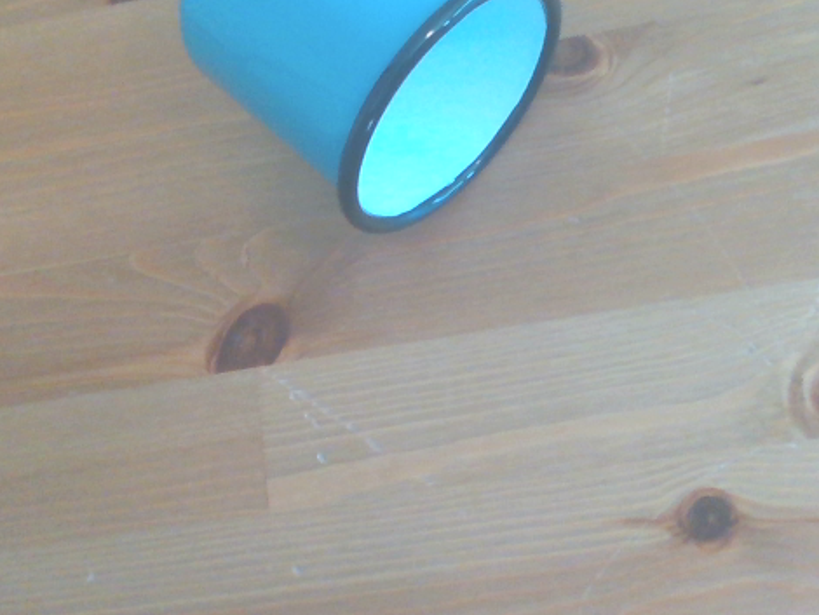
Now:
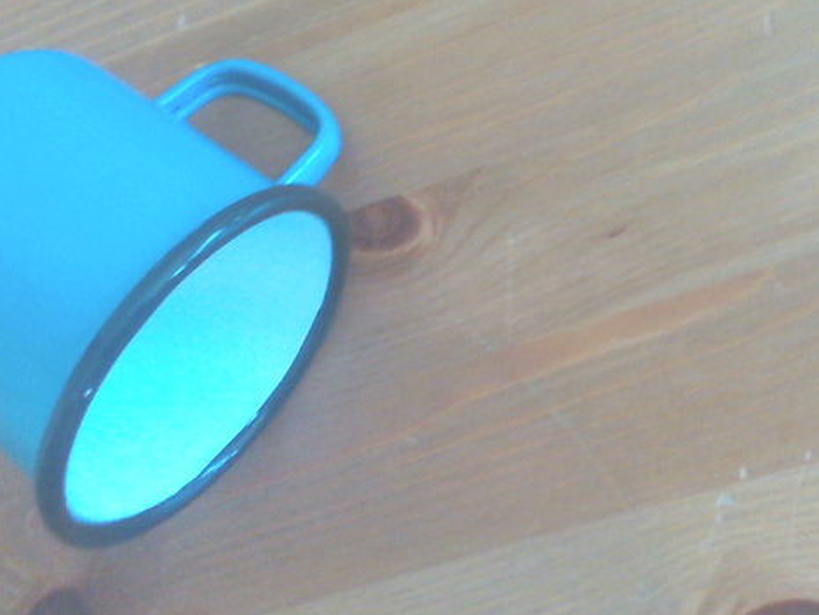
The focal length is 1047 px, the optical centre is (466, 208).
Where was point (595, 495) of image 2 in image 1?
[720, 275]
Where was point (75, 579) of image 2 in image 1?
[275, 301]
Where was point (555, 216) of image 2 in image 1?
[710, 65]
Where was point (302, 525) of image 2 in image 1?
[474, 277]
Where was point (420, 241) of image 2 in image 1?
[597, 71]
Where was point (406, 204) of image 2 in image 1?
[589, 43]
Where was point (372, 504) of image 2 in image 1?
[534, 266]
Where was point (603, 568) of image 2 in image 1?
[721, 330]
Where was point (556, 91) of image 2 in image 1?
out of view
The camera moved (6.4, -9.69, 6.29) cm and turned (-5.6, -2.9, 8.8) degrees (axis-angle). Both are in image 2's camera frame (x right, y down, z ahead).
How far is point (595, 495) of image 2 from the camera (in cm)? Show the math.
In image 1: (720, 275)
Lens distortion: small
With the camera's turn undone = (720, 275) rotated by (5.6, 2.9, -8.8) degrees = (776, 129)
Shift in y = 129 - 495 = -366 px
Pixels from centre = 129 - 208 = -79 px
Depth = (focal length * move down - pixels from centre * move ahead) / shift = (1047 * (-9.69) - (-79) * 6.29) / (-366) = (-10145.43 - (-496.91)) / (-366) = -9648.52 / (-366) = 26.4 cm
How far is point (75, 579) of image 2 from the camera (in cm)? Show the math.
In image 1: (275, 301)
Lens distortion: small
With the camera's turn undone = (275, 301) rotated by (5.6, 2.9, -8.8) degrees = (338, 222)
Shift in y = 222 - 579 = -357 px
Pixels from centre = 222 - 208 = 14 px
Depth = (focal length * move down - pixels from centre * move ahead) / shift = (1047 * (-9.69) - 14 * 6.29) / (-357) = (-10145.43 - 88.06) / (-357) = -10233.49 / (-357) = 28.7 cm
